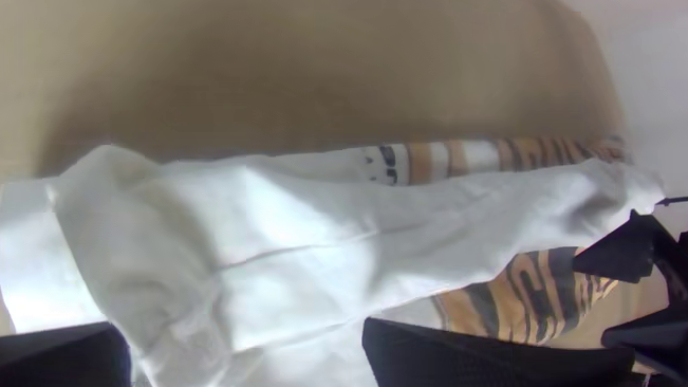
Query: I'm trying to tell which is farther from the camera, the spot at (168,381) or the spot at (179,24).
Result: Of the pair the spot at (168,381) and the spot at (179,24), the one farther out is the spot at (179,24).
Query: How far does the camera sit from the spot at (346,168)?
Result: The camera sees the spot at (346,168) at a depth of 163 millimetres.
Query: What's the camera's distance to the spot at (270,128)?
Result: The spot at (270,128) lies at roughly 163 millimetres from the camera.
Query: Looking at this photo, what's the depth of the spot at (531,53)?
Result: From the lens, the spot at (531,53) is about 334 millimetres away.
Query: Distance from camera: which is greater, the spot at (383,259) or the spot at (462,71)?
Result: Between the spot at (383,259) and the spot at (462,71), the one lying at greater depth is the spot at (462,71).
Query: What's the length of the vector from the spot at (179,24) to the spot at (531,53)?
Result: Straight-line distance, the spot at (179,24) to the spot at (531,53): 343 millimetres.
